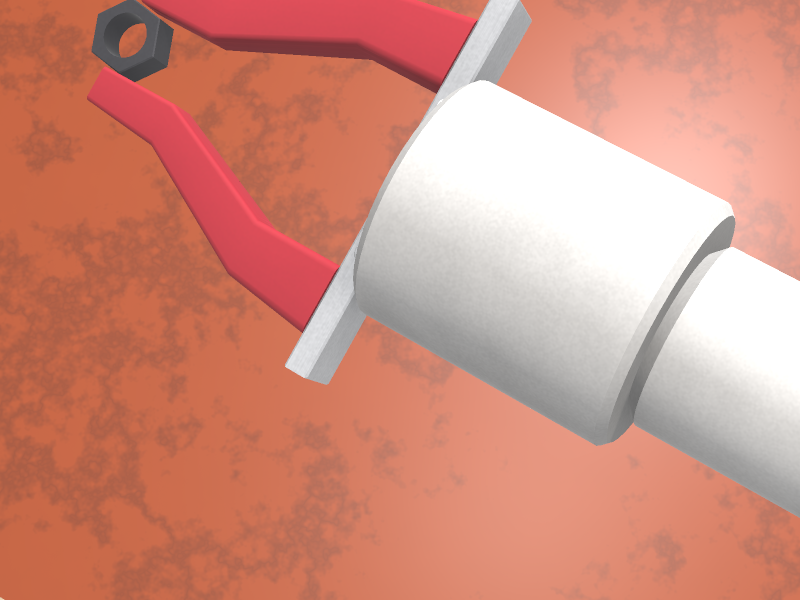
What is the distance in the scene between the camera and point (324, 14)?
0.373 metres

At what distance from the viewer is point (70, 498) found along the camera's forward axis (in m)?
1.637

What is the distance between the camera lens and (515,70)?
1745 mm

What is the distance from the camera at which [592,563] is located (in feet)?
5.312

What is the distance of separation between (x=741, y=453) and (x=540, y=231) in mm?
59

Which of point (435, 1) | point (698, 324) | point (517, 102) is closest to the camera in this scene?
point (698, 324)

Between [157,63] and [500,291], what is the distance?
110 mm

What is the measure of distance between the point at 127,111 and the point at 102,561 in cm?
129.4

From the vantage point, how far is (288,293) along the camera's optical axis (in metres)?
0.364

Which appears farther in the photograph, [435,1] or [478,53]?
[435,1]

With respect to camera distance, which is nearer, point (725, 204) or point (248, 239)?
point (725, 204)

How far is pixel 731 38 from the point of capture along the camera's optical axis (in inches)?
69.00

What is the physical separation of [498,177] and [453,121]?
0.054ft

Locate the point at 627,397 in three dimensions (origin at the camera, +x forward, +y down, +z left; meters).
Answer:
(0.342, 0.020, -0.047)

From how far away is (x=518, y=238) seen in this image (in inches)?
13.05

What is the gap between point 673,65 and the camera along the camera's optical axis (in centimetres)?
174.6

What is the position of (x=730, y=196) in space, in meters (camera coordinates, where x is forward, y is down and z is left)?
(1.710, -0.107, -0.340)
